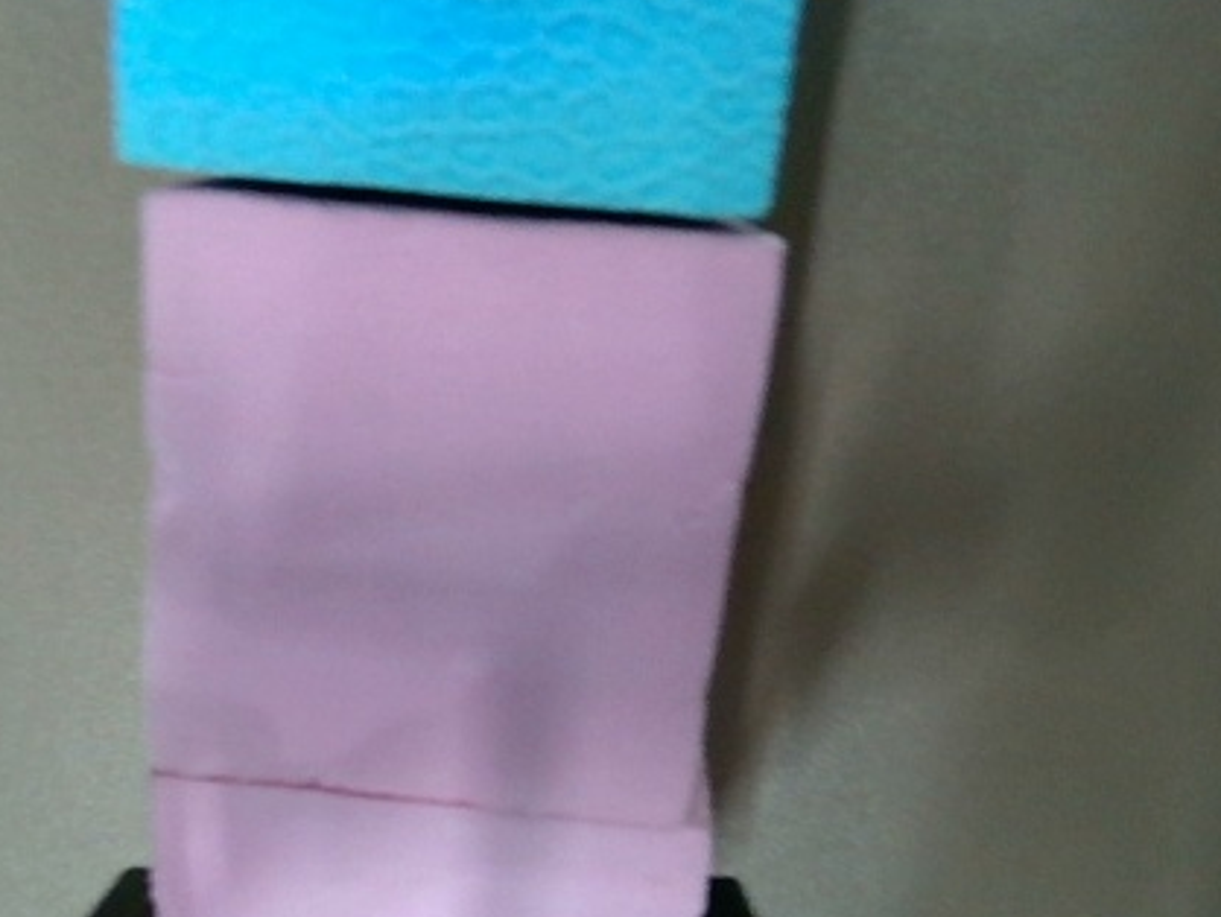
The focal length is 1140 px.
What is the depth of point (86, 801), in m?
0.190
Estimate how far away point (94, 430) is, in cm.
16.8
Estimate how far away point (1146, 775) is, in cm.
17.8
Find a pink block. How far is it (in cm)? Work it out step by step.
Pixel: (451, 436)
Edge pixels: (156, 483), (733, 530)
Size in the image = √((733 - 156)² + (530 - 483)²) = 579 px
Physical size ≈ 5.8 cm
Depth = focal length × physical size / size in the image = 1140 × 5.8 / 579 = 11.4 cm
